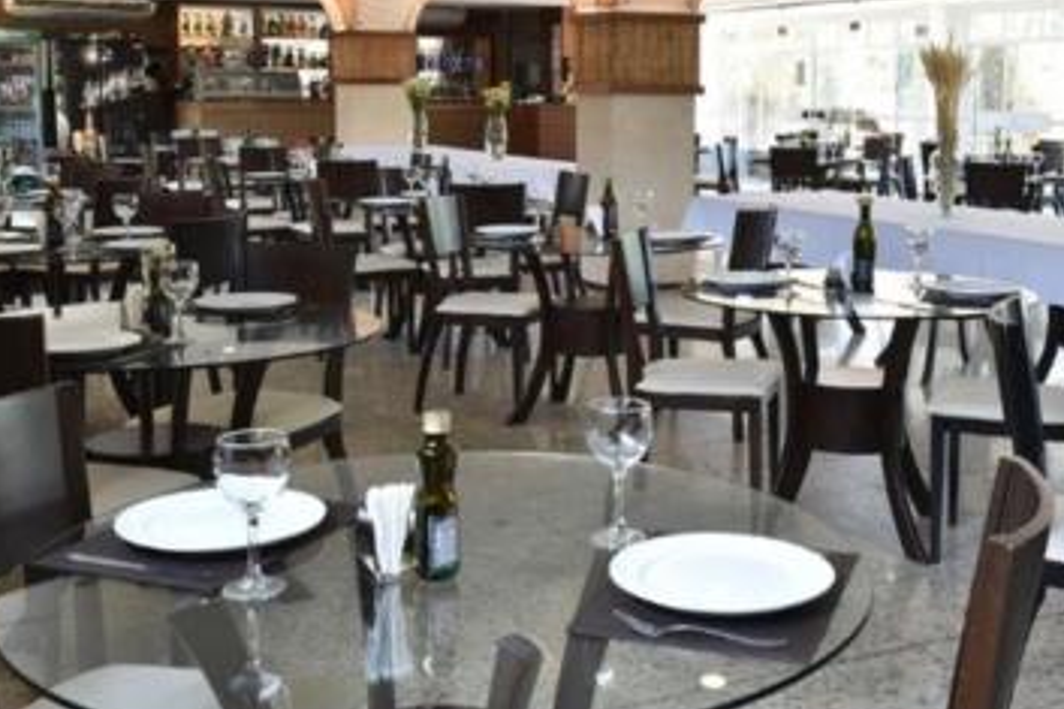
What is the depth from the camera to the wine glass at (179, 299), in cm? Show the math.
Edges: (178, 259), (178, 341)
Actual size across the line of sight ≈ 21.9 cm
Size in pixels = 341 − 259 = 82 px
Focal length ≈ 1320 px
Depth = focal length × actual size / size in pixels = 1320 × 21.9 / 82 = 352.5 cm
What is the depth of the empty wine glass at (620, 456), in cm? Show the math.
Edges: (618, 396), (618, 550)
Actual size across the line of sight ≈ 23.6 cm
Size in pixels = 550 − 396 = 154 px
Depth = focal length × actual size / size in pixels = 1320 × 23.6 / 154 = 202.3 cm
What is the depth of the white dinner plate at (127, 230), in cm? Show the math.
Edges: (90, 232), (163, 231)
Actual size across the line of sight ≈ 31.6 cm
Size in pixels = √((163 − 90)² + (232 − 231)²) = 73 px
Depth = focal length × actual size / size in pixels = 1320 × 31.6 / 73 = 571.4 cm
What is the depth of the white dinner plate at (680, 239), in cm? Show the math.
Edges: (649, 238), (712, 238)
Actual size across the line of sight ≈ 28.8 cm
Size in pixels = 712 − 649 = 63 px
Depth = focal length × actual size / size in pixels = 1320 × 28.8 / 63 = 603.4 cm
